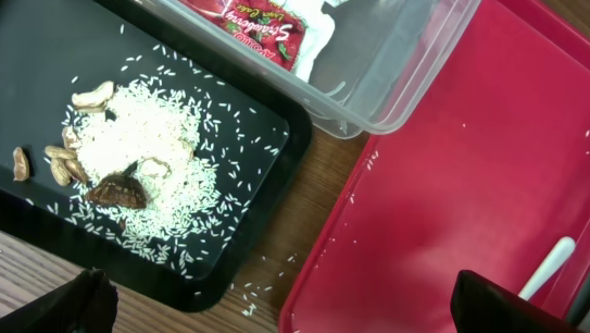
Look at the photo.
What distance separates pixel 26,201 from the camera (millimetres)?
Pixel 26,201 sits about 272 millimetres away.

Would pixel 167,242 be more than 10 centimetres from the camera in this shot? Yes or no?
Yes

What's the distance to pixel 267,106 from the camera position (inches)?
It's about 12.0 inches away.

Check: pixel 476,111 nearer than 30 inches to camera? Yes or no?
Yes

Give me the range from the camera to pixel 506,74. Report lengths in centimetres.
That's 35.9 centimetres.

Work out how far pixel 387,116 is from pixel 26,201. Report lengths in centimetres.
approx 28.3 centimetres

